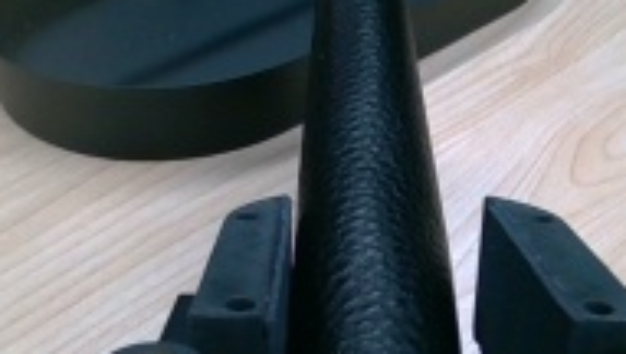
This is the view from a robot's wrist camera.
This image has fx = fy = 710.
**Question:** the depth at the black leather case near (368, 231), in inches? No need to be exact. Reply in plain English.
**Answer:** Along the camera's viewing axis, the black leather case near (368, 231) is 4 inches out.

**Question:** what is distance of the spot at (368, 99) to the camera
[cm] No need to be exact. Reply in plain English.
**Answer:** The camera is separated from the spot at (368, 99) by 14 centimetres.

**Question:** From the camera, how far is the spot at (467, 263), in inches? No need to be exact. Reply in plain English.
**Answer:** The range from the camera to the spot at (467, 263) is 9 inches.

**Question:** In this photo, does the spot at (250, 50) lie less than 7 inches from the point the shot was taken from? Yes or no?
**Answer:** No

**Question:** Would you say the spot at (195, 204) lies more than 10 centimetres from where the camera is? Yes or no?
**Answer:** Yes

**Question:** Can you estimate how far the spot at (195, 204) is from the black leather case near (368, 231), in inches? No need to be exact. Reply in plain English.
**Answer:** The real-world distance between the black leather case near (368, 231) and the spot at (195, 204) is approximately 6 inches.

